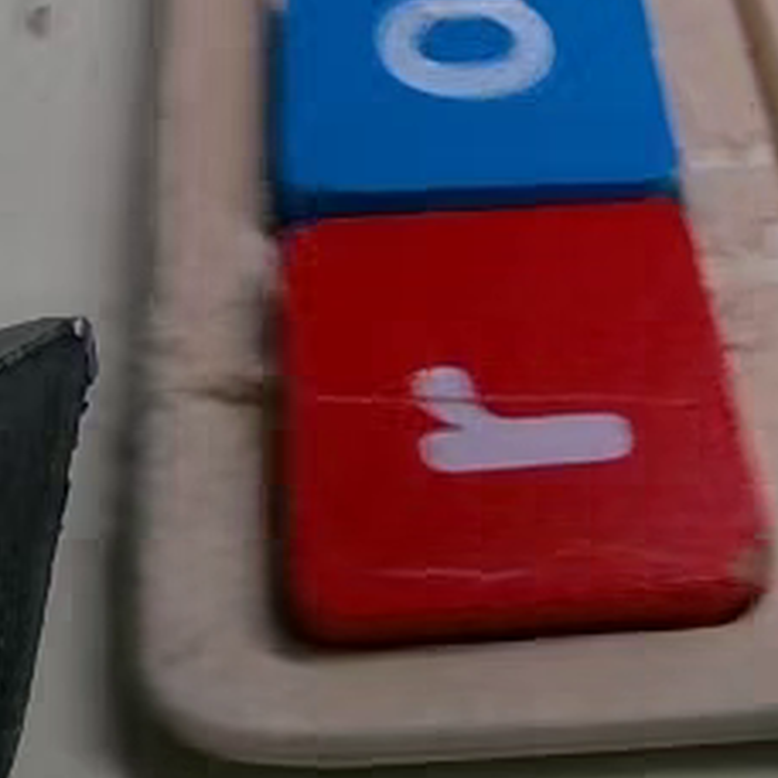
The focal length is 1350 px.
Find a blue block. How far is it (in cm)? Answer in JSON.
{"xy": [462, 63], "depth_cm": 10.9}
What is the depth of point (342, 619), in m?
0.08
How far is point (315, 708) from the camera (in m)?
0.09
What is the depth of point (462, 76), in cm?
10.8
